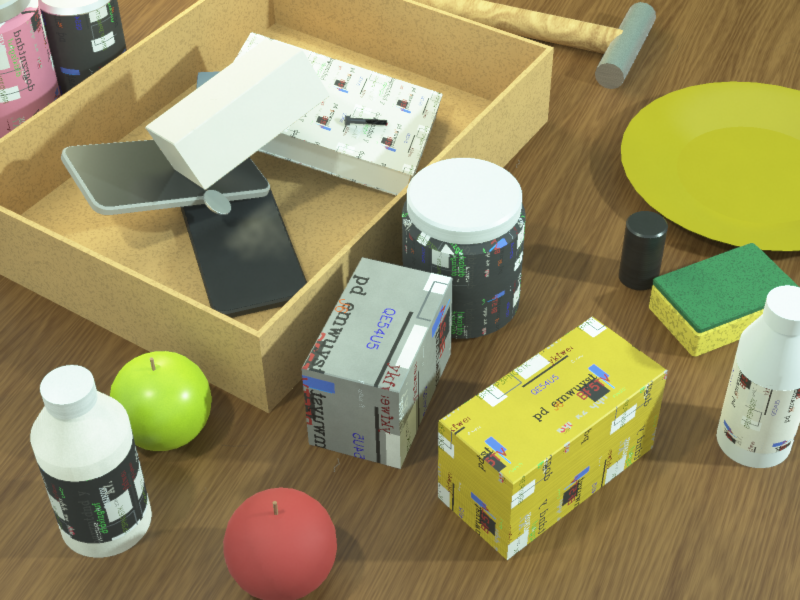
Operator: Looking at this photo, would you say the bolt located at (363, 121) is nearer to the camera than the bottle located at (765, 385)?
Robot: nope
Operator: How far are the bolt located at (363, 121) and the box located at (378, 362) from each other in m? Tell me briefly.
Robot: 0.299 m or so.
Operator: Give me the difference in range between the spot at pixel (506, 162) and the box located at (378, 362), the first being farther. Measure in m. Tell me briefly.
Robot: 0.265 m more distance.
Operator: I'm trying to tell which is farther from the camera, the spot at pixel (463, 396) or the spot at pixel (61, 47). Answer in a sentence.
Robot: The spot at pixel (61, 47) lies farther out.
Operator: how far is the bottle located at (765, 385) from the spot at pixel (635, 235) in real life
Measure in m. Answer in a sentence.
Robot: My estimate is 0.180 m.
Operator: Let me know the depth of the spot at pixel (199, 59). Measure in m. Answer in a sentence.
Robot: It's 1.151 m away.
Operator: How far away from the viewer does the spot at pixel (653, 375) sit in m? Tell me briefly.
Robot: Close to 0.794 m.
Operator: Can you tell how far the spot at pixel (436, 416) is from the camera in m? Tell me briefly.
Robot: Depth: 0.874 m.
